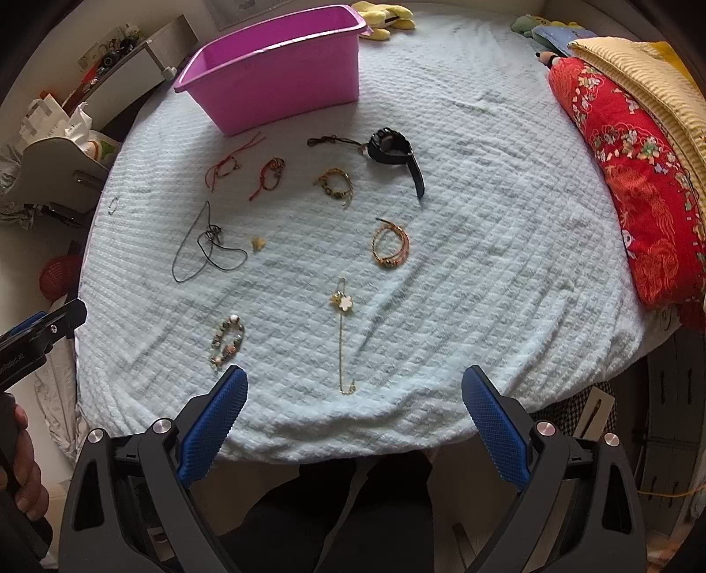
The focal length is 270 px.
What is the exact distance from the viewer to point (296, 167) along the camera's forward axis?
421 mm

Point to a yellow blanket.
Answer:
(639, 74)

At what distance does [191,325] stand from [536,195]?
608 mm

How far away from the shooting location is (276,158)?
42.8cm

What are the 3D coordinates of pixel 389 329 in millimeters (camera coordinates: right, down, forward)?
(45, 35, 343)

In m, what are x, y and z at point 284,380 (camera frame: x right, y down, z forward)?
(-0.092, 0.105, 0.340)

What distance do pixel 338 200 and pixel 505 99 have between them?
49.1 centimetres

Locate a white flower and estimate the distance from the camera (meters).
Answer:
(346, 303), 0.353 meters

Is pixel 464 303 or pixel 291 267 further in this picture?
pixel 291 267

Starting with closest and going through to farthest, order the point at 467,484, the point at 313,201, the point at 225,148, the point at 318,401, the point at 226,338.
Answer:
the point at 318,401 → the point at 226,338 → the point at 313,201 → the point at 225,148 → the point at 467,484

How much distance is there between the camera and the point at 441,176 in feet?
1.271

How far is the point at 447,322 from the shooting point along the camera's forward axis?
0.336 metres

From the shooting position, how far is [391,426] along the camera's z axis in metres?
0.313

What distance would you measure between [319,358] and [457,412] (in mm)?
192

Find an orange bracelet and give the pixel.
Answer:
[391,245]

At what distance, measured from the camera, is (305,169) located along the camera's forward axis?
417 mm

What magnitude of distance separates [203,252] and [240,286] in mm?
100

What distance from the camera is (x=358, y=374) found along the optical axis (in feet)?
1.103

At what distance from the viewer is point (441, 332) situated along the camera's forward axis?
33.4cm
